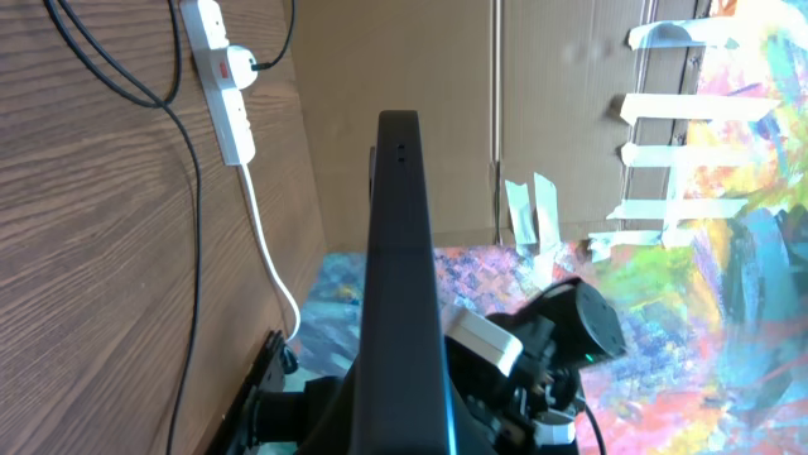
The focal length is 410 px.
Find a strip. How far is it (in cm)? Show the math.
Position in the image: (644, 105)
Endpoints: (620, 109), (772, 109)
Apparent size = 772 - 620 = 152 px
Real size ≈ 34.6 cm
Distance from the camera = focal length · real size / apparent size = 410 · 34.6 / 152 = 93.3 cm
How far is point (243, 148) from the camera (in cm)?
57.1
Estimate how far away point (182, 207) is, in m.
0.466
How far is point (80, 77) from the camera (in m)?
0.337
